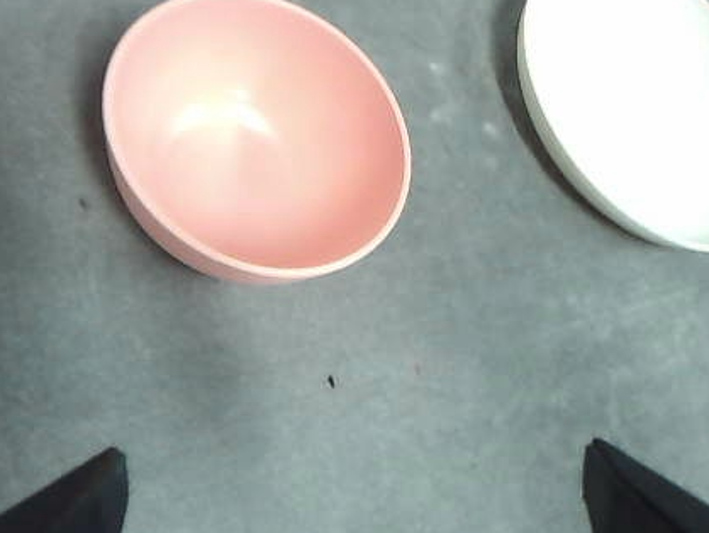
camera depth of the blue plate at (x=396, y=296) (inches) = not found
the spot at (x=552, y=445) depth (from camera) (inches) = 14.4
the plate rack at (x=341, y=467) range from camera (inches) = plate rack not visible
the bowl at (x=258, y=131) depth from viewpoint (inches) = 13.7
